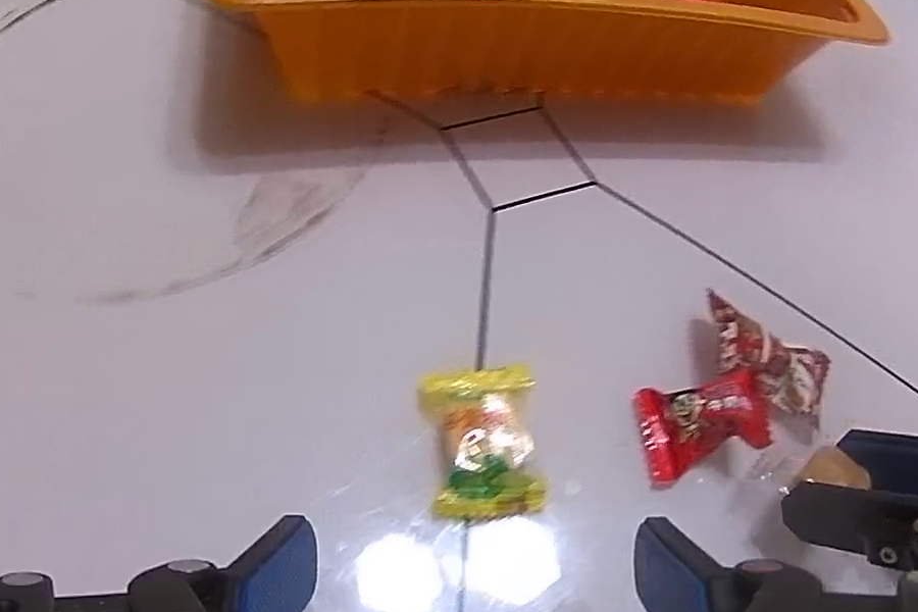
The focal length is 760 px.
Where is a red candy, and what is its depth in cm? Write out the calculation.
Location: (681, 424)
Edge pixels: (641, 441), (768, 411)
Span in the image = √((768 − 641)² + (441 − 411)²) = 130 px
True span ≈ 4.0 cm
Distance = focal length × true span ÷ span in the image = 760 × 4.0 ÷ 130 = 23.4 cm
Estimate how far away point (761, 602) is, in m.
0.089
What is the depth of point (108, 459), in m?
0.203
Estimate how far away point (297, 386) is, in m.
0.226
